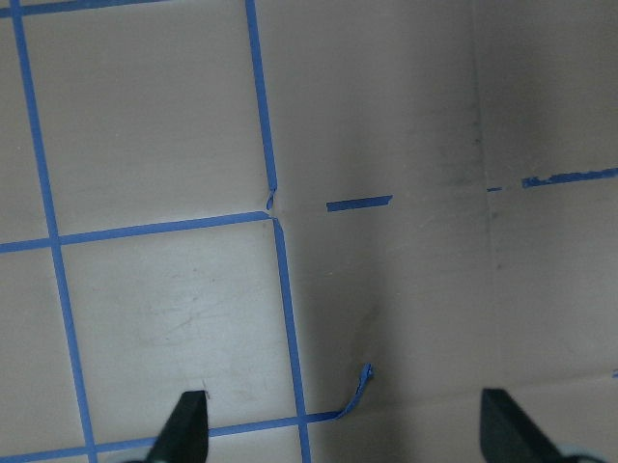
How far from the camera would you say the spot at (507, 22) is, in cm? 49.2 cm
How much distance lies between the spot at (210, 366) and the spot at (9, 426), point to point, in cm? 23.6 cm
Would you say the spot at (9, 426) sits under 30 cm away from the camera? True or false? false
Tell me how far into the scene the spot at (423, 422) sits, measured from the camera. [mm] 529 mm
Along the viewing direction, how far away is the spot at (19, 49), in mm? 466 mm
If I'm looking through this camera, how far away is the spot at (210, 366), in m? 0.508 m
